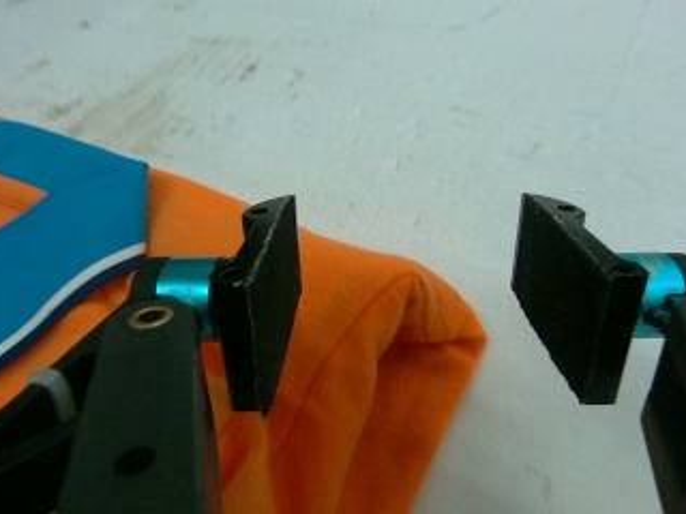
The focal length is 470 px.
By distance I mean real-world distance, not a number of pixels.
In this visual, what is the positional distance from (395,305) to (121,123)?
213mm

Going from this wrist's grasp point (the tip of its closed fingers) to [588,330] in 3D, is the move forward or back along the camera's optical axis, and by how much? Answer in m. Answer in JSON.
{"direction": "back", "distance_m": 0.035}

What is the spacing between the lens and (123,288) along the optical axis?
6.95 inches

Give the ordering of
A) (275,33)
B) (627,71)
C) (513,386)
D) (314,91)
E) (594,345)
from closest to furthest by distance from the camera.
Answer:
(594,345), (513,386), (627,71), (314,91), (275,33)

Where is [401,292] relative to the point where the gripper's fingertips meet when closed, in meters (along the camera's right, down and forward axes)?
(0.001, 0.003, 0.016)

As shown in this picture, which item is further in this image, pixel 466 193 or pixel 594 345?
pixel 466 193

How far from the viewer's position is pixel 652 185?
16.6 cm

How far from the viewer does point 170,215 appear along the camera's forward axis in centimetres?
18.7

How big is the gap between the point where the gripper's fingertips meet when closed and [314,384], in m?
0.034

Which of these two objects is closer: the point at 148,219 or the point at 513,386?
the point at 513,386

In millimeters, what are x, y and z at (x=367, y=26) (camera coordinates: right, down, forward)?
(15, -136, 273)

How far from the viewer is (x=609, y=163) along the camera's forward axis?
177mm

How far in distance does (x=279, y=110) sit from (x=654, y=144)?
0.171 metres

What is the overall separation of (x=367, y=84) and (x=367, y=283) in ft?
0.477

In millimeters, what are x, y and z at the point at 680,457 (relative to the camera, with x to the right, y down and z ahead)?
(49, 29, 65)

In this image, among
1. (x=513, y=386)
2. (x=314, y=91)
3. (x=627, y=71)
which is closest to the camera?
(x=513, y=386)

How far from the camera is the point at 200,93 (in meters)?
0.266

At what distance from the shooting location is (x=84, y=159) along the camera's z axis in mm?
211

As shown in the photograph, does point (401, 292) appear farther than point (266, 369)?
Yes

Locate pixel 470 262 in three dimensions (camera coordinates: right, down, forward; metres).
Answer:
(0.045, 0.002, 0.163)

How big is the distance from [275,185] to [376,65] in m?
0.094

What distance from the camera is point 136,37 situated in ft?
1.074

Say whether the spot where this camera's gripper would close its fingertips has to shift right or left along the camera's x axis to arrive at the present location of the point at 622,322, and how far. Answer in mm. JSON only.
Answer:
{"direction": "right", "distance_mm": 30}

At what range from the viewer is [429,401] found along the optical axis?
4.91 inches

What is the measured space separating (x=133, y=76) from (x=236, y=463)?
0.266 m

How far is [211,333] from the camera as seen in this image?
0.266 feet

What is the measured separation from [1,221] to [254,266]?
0.183 meters
